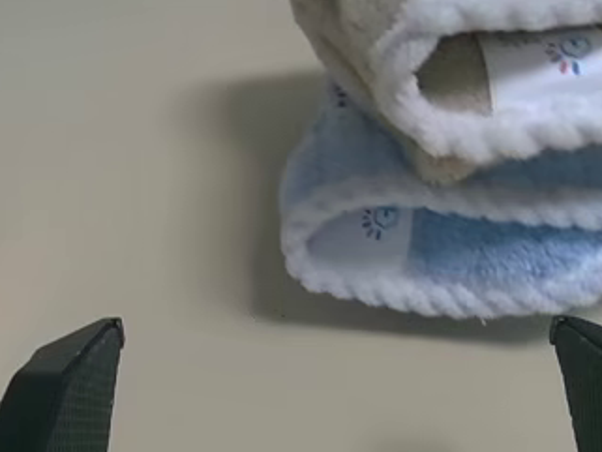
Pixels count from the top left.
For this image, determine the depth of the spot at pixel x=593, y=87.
I'd estimate 0.160m.

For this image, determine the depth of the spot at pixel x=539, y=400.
I'd estimate 0.198m.

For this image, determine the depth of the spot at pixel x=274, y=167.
I'd estimate 0.286m.

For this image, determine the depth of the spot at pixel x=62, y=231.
I'd estimate 0.258m.

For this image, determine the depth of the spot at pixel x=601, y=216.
I'd estimate 0.185m.

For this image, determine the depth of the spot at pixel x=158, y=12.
I'd estimate 0.399m.

